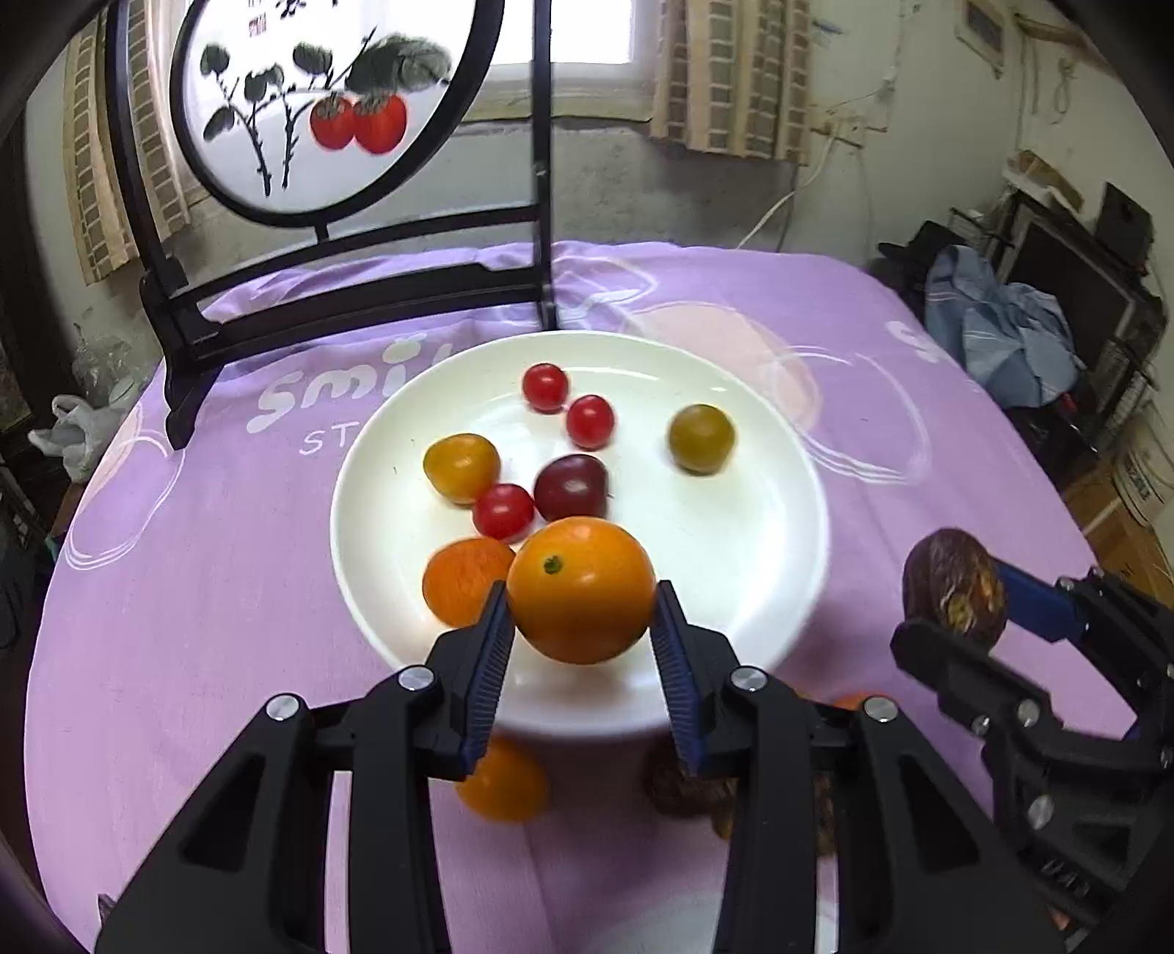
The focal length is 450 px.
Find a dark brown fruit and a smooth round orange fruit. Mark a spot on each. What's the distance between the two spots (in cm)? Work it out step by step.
Dark brown fruit: at (952, 584), depth: about 9.0 cm
Smooth round orange fruit: at (580, 584), depth: about 10.4 cm
Gap in the image plane: about 10.2 cm
Depth gap = 10.4 - 9.0 = 1.4 cm
Distance = sqrt(gap in the image plane^2 + depth gap^2) = sqrt(10.2^2 + 1.4^2) = 10.3 cm
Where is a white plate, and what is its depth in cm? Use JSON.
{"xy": [739, 538], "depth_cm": 22.8}
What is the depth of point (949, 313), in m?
0.705
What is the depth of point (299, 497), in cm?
24.1
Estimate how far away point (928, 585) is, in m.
0.096
